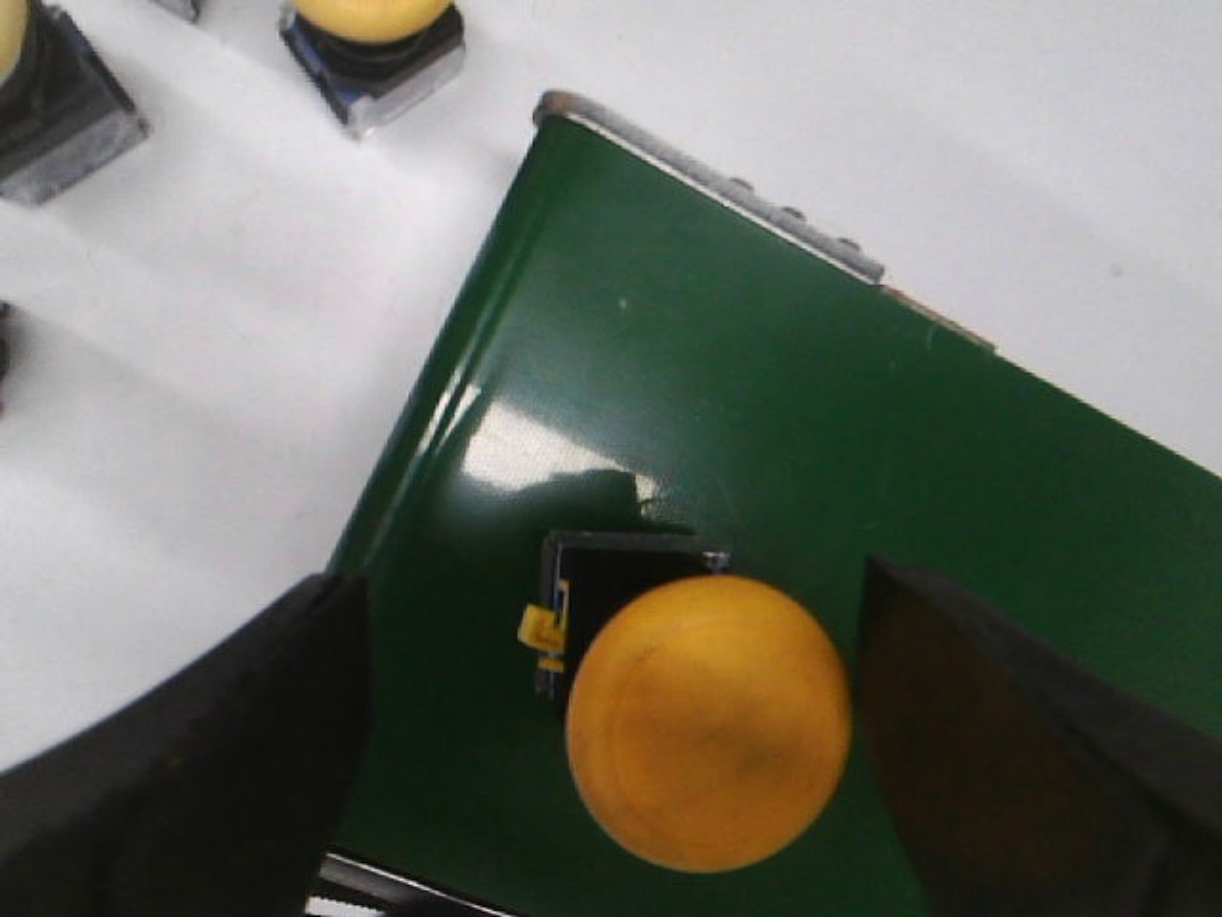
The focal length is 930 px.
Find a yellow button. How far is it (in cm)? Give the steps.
Pixel: (711, 717)
Edge pixels: (709, 577), (709, 870)
Size in pixels = 870 − 577 = 293 px
Real size ≈ 3.6 cm
Distance from the camera = focal length × real size ÷ size in pixels = 930 × 3.6 ÷ 293 = 11.4 cm
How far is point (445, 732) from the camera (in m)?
0.188
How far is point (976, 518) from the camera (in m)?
0.211
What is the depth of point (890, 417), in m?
0.206
